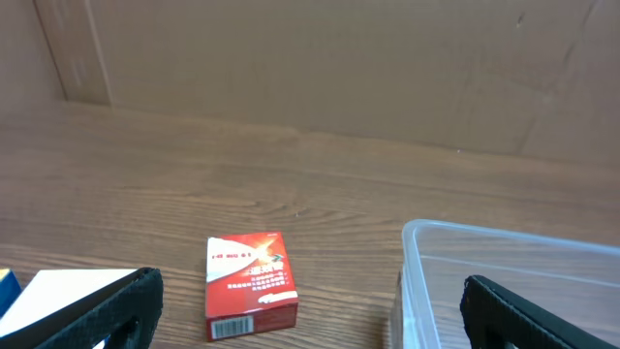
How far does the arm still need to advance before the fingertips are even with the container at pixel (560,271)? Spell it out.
twelve centimetres
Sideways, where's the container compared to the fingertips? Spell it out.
right twenty centimetres
